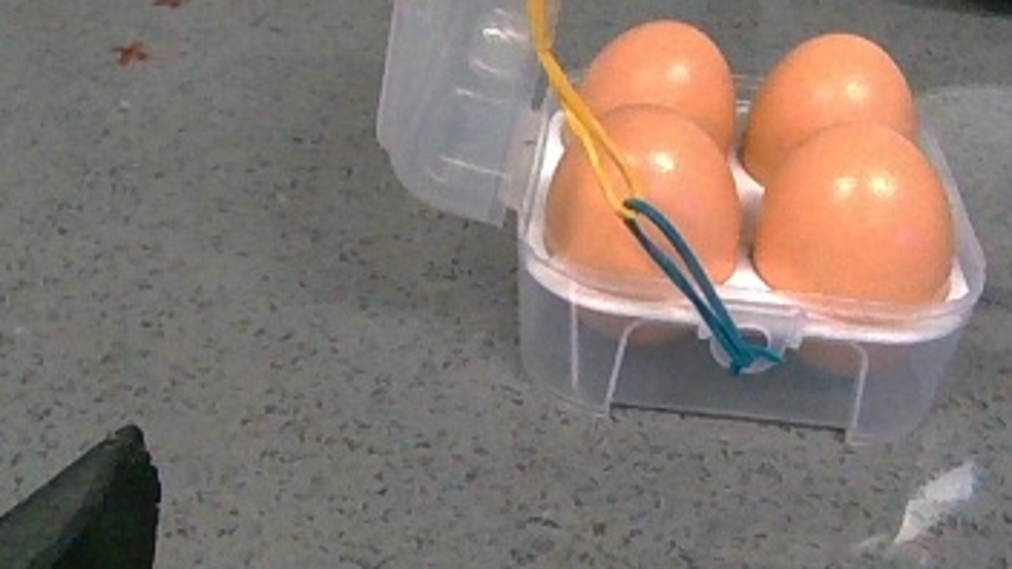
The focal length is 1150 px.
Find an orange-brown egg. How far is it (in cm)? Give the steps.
Pixel: (858, 211)
Opposite edges: (760, 214), (950, 214)
Size in pixels = 950 − 760 = 190 px
Physical size ≈ 3.8 cm
Depth = focal length × physical size / size in pixels = 1150 × 3.8 / 190 = 23.0 cm
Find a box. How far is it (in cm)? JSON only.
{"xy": [470, 125], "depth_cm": 23.5}
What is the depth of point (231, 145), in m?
0.343
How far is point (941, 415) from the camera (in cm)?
25.8
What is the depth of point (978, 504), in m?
0.235
